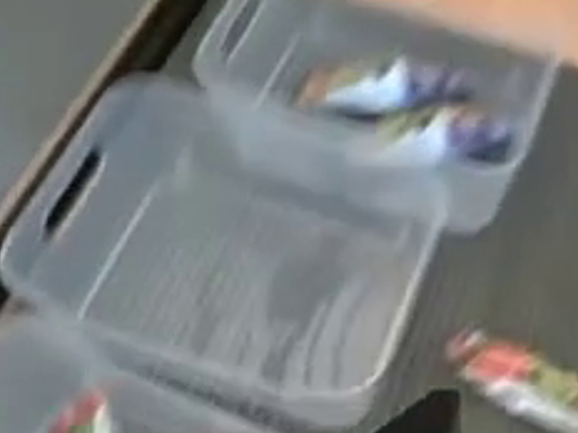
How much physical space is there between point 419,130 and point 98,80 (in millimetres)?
211

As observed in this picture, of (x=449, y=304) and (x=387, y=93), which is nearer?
(x=449, y=304)

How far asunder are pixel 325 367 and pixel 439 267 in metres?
0.097

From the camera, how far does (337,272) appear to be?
1.641 feet

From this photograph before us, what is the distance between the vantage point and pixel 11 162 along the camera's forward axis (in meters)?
1.653

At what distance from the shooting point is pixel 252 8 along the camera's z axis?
600 millimetres

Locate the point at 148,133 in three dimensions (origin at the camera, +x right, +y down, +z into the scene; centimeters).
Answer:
(-7.5, -4.6, 48.8)

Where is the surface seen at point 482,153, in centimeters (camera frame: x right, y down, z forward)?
(12.8, -4.3, 53.0)

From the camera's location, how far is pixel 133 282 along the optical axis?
1.647ft

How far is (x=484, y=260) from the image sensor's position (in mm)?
501

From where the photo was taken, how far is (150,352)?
0.474 meters

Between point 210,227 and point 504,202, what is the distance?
18.9cm

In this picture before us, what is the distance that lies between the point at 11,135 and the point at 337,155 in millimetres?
1295

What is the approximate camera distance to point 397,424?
0.297 ft

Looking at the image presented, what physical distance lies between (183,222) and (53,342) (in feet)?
0.351

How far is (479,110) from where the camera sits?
0.549 meters

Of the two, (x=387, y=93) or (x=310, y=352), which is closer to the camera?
(x=310, y=352)

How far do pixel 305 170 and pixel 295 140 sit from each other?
0.028 metres

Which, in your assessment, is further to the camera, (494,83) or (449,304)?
(494,83)

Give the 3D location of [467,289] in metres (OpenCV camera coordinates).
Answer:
(0.110, 0.045, 0.491)

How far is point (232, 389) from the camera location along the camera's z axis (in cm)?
46.2
